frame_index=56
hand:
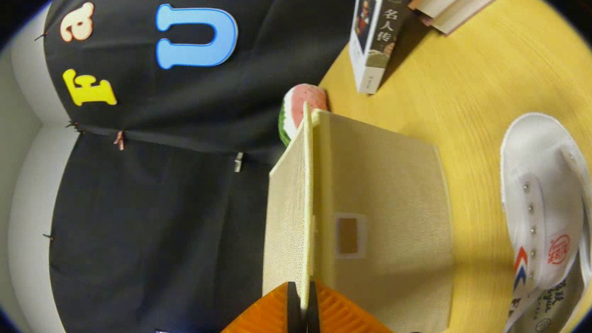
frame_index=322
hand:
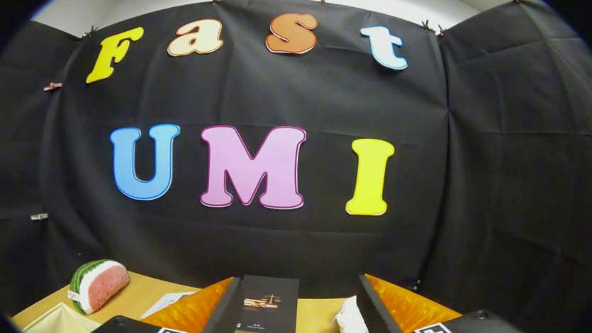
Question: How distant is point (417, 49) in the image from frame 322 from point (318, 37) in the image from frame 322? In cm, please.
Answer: 47.0

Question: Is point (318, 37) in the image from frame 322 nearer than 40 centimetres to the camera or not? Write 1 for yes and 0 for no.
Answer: 0

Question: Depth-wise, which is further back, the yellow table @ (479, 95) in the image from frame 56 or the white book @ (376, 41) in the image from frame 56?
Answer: white book

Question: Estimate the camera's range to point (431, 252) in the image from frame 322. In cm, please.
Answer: 85.9

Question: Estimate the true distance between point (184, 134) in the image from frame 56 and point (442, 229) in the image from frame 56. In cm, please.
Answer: 118.8

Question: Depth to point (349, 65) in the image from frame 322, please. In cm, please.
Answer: 82.0

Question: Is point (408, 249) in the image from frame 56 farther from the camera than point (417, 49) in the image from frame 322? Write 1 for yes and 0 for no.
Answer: 0

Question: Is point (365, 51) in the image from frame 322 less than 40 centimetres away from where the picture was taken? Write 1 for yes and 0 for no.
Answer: 0

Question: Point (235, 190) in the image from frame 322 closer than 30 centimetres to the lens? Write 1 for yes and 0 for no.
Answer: 0

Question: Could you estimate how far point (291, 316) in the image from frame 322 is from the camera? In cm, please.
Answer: 40.5

